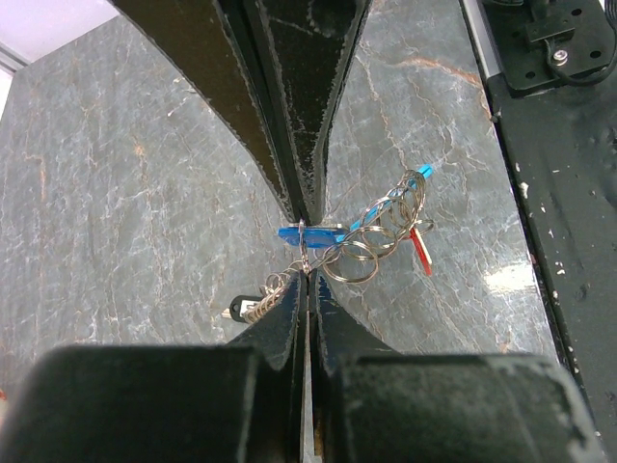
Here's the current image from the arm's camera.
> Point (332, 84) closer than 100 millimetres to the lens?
yes
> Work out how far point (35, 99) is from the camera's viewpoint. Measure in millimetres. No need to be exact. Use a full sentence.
The picture puts point (35, 99) at a depth of 590 millimetres.
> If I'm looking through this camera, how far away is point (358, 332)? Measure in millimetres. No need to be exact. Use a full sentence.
In camera coordinates, point (358, 332) has a depth of 89 millimetres.
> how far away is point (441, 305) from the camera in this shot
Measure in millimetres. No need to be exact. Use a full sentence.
Point (441, 305) lies at roughly 255 millimetres from the camera.
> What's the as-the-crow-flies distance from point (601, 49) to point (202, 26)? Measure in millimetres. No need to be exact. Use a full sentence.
As the crow flies, point (601, 49) to point (202, 26) is 300 millimetres.
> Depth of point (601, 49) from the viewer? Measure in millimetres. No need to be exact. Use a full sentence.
Along the camera's viewing axis, point (601, 49) is 254 millimetres out.
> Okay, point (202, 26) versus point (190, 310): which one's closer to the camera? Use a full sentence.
When point (202, 26) and point (190, 310) are compared by distance to the camera, the closer is point (202, 26).
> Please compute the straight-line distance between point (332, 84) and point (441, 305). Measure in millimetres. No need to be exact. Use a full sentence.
Point (332, 84) and point (441, 305) are 212 millimetres apart.
